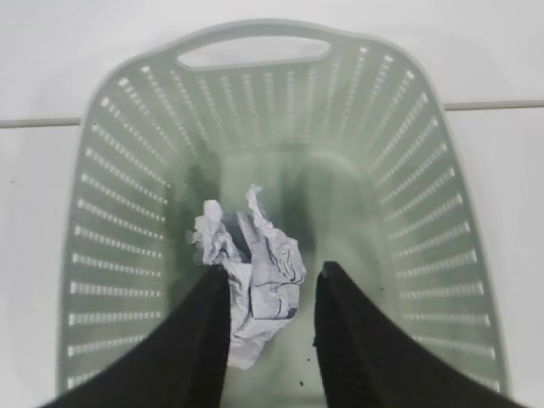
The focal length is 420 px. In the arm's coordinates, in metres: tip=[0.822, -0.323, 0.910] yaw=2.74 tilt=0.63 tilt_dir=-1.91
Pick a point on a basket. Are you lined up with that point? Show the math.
Basket: pixel (341, 131)
Spot straight below the gripper: (274, 275)
Gap right in the image ≈ 0.039 m
Gap up in the image ≈ 0.080 m
Image right, in the arm's axes = (cos(yaw), sin(yaw)) = (cos(2.74), sin(2.74)) = (-0.920, 0.391)
Image up, in the arm's axes = (-sin(yaw), cos(yaw)) = (-0.391, -0.920)
Move = gap right · image right + gap up · image up = 0.039 · (-0.920, 0.391) + 0.080 · (-0.391, -0.920) = (-0.067, -0.058) m
Target = tip + move = (0.822, -0.323) + (-0.067, -0.058) = (0.755, -0.381) m
Distance to move = √((-0.067)² + (-0.058)²) = 0.089 m
Lined up (within 0.02 m)? 0.089 ≥ 0.02, so no
